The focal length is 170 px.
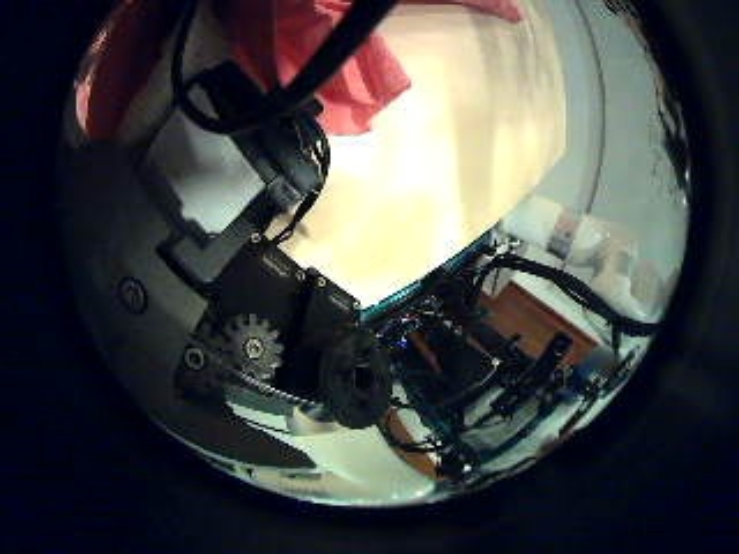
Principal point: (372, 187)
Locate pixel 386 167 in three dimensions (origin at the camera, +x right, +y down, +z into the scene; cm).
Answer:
(1.1, -1.5, 13.1)

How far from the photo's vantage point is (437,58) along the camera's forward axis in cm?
12.0

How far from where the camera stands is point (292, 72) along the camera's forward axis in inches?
3.18

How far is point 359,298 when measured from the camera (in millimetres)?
164

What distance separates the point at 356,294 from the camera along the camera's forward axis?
0.160m

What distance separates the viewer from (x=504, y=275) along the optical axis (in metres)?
0.932

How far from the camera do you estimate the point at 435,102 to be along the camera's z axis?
0.131m

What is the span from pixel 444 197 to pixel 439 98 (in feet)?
0.306

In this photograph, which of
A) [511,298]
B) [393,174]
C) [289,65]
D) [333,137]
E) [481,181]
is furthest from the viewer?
[511,298]

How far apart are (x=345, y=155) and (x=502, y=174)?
0.214 meters

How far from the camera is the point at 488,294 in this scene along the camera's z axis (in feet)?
3.284

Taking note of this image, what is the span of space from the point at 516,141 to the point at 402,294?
30.5cm

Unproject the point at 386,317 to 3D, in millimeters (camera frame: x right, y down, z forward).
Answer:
(27, 239, 272)

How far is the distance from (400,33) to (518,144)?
0.226 m

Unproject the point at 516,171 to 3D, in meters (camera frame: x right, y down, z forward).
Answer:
(0.223, -0.023, 0.221)

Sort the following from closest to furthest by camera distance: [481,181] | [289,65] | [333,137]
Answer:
[289,65] → [333,137] → [481,181]

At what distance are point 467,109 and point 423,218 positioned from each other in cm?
11.4

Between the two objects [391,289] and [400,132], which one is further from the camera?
[391,289]

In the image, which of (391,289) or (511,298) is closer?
(391,289)

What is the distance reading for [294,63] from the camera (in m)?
0.080

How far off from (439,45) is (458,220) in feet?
0.592

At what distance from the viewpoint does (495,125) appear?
17.1cm

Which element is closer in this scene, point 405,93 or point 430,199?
point 405,93
